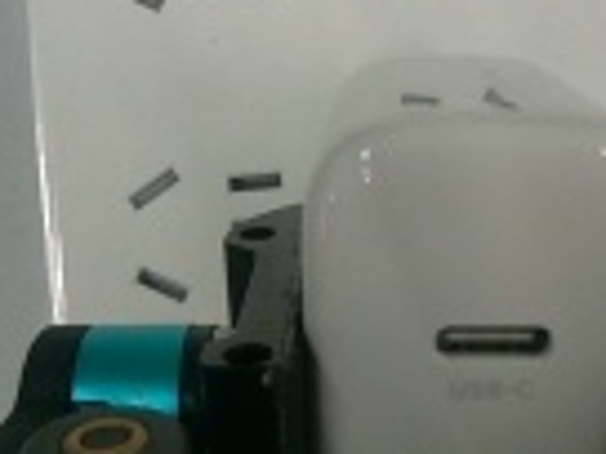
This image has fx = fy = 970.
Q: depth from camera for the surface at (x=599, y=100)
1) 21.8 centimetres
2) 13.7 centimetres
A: 2
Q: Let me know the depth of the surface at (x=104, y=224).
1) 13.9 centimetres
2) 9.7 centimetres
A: 1
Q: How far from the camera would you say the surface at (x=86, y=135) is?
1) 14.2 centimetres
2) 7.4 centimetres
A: 1
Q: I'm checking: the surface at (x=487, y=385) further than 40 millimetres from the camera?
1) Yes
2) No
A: 1
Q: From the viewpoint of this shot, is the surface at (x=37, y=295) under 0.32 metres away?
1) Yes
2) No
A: 1
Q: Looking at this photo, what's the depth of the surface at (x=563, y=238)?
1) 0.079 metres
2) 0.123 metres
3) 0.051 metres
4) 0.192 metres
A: 1
